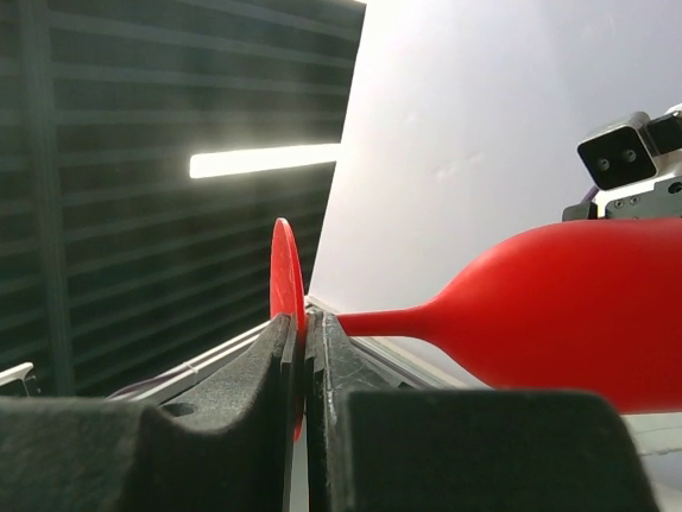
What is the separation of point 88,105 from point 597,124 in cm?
148.4

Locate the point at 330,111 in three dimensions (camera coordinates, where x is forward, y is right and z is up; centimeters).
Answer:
(261.3, -5.8, 80.4)

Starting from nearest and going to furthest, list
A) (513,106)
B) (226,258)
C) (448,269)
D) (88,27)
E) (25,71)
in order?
(513,106) < (448,269) < (25,71) < (88,27) < (226,258)

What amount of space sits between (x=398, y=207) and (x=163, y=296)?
4.906 feet

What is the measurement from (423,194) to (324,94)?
1862 millimetres

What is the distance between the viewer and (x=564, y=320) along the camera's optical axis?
153 mm

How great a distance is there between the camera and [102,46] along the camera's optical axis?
58.40 inches

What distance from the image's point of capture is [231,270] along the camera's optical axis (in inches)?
93.30

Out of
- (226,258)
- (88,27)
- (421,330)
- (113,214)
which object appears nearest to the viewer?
(421,330)

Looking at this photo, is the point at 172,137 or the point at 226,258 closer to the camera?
the point at 172,137

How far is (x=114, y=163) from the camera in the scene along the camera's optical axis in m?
1.648

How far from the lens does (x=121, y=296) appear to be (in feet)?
6.086

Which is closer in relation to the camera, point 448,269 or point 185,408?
point 185,408

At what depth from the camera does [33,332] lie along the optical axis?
1.588 meters

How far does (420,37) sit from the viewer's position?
0.780 meters

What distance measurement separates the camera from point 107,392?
1940 millimetres

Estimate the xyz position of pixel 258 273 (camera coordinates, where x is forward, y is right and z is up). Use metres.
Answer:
(2.555, -0.454, -0.098)

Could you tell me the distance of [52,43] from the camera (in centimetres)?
136.1

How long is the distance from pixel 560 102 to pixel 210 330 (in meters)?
2.062

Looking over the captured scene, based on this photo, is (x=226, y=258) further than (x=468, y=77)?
Yes

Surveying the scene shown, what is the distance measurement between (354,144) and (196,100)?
119.8 cm

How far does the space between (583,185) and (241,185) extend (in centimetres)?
176.2

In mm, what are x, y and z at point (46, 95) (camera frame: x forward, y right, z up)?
(1396, -895, 488)
